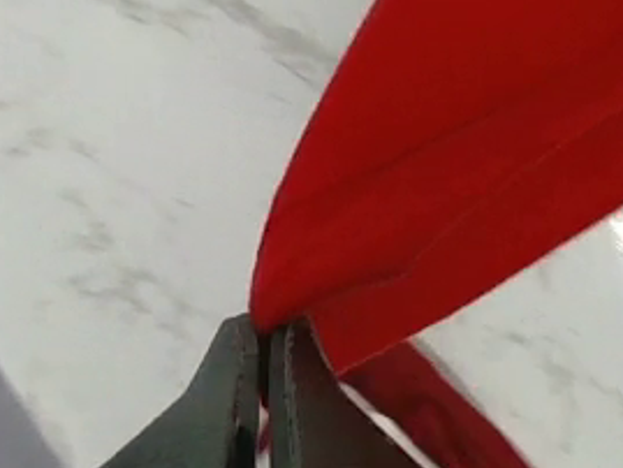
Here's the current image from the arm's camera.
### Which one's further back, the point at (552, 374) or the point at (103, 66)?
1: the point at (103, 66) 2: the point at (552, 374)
1

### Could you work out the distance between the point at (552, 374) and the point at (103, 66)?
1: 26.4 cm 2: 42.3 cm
1

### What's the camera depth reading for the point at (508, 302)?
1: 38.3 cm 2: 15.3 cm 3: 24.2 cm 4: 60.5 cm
1

